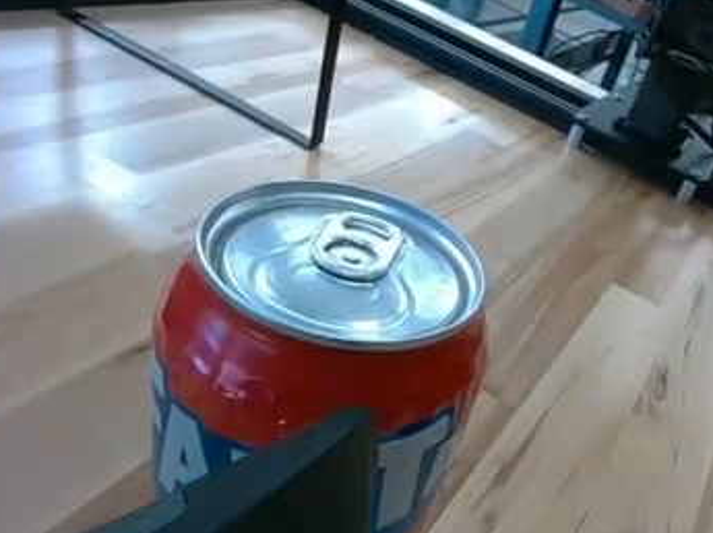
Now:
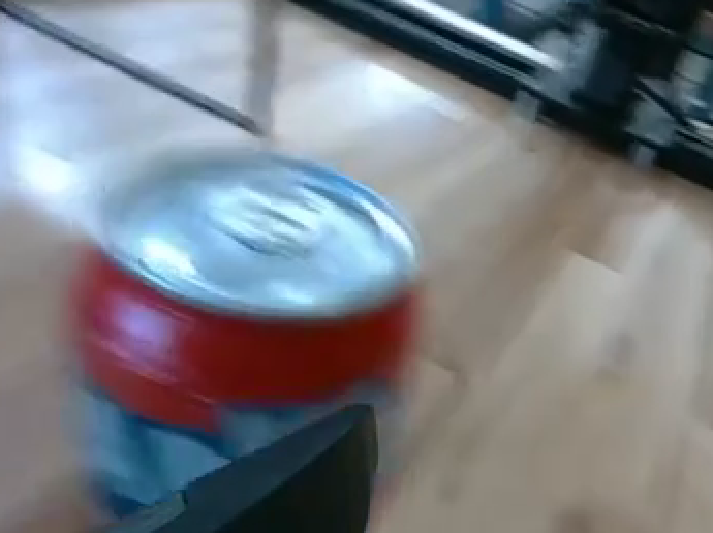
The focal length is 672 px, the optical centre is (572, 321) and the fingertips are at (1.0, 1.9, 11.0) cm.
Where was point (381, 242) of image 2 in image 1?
[452, 276]
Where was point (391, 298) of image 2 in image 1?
[459, 332]
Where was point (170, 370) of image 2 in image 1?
[249, 392]
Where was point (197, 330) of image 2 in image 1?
[276, 354]
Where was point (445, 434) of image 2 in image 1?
[487, 461]
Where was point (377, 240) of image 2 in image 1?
[448, 274]
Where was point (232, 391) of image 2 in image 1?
[305, 415]
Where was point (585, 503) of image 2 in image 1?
out of view
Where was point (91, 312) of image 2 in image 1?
[181, 329]
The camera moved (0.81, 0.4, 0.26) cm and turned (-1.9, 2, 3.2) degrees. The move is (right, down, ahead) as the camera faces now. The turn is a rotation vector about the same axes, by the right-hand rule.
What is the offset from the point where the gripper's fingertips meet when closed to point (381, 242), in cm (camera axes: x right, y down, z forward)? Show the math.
Same point in image 1: (452, 276)
Lens distortion: small
With the camera's turn undone = (452, 276) rotated by (1.9, -2, -3.2) degrees = (424, 261)
Parallax in x = 424 - 381 = 43 px
Pixels from centre = 424 - 572 = -148 px
Depth = (focal length * move right - pixels from centre * move ahead) / parallax = (672 * 0.81 - (-148) * 0.26) / 43 = (544.32 - (-38.48)) / 43 = 582.8 / 43 = 13.6 cm
Right of the camera = (x - centre x) * depth / focal length = (381 - 572) * 13.6 / 672 = -3.9 cm
Down from the camera = (y - centre y) * depth / focal length = (242 - 321) * 13.6 / 672 = -1.6 cm
Offset = (right, down, depth) - fingertips = (-3.9, -1.6, 13.6) - (1.0, 1.9, 11.0) = (-4.9, -3.5, 2.6) cm
Between the fingers? no
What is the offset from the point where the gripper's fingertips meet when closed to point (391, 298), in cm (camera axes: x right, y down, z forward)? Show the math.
Same point in image 1: (459, 332)
Lens distortion: small
With the camera's turn undone = (459, 332) rotated by (1.9, -2, -3.2) degrees = (435, 317)
Parallax in x = 435 - 391 = 44 px
Pixels from centre = 435 - 572 = -137 px
Depth = (focal length * move right - pixels from centre * move ahead) / parallax = (672 * 0.81 - (-137) * 0.26) / 44 = (544.32 - (-35.62)) / 44 = 579.94 / 44 = 13.2 cm
Right of the camera = (x - centre x) * depth / focal length = (391 - 572) * 13.2 / 672 = -3.6 cm
Down from the camera = (y - centre y) * depth / focal length = (298 - 321) * 13.2 / 672 = -0.5 cm
Offset = (right, down, depth) - fingertips = (-3.6, -0.5, 13.2) - (1.0, 1.9, 11.0) = (-4.6, -2.4, 2.2) cm
Between the fingers? no
